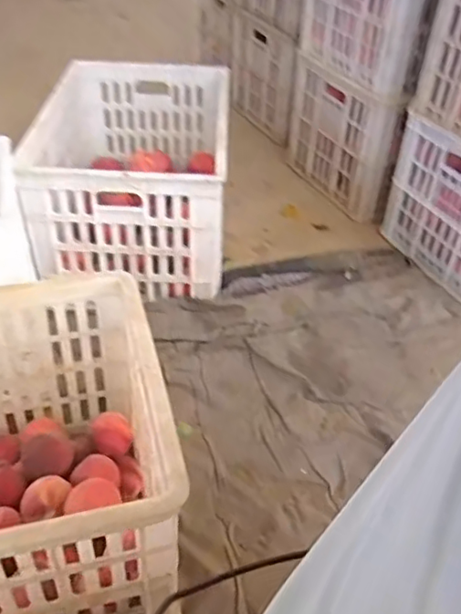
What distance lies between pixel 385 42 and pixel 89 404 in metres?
0.882

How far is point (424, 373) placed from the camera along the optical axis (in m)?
1.028

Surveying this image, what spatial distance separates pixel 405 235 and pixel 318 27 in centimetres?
50.8

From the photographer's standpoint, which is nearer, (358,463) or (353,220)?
(358,463)

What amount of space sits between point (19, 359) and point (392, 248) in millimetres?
858

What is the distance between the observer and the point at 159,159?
1315 millimetres

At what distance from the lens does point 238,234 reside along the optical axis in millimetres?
1350

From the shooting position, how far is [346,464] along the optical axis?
0.891 m

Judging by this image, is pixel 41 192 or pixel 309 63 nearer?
pixel 41 192

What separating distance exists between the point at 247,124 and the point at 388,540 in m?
1.700

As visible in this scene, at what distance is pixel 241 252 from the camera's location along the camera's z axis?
1289 mm

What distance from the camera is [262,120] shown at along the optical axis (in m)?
1.696

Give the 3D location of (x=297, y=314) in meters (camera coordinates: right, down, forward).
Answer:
(0.128, 0.014, 1.124)

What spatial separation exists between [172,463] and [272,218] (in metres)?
0.928

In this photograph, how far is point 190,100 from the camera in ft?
4.357

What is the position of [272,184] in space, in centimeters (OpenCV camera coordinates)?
(10.8, -31.6, 149.8)

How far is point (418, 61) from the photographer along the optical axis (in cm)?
117.3

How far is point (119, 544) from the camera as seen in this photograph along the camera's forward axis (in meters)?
0.557

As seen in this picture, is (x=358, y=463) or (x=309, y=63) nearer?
(x=358, y=463)

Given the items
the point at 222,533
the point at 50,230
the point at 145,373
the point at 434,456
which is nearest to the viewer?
the point at 434,456

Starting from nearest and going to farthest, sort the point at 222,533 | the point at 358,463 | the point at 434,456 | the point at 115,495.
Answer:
the point at 434,456 < the point at 115,495 < the point at 222,533 < the point at 358,463

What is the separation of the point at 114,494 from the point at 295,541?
0.851 feet

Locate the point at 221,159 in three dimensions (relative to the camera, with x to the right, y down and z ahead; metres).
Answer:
(-0.015, -0.244, 0.957)
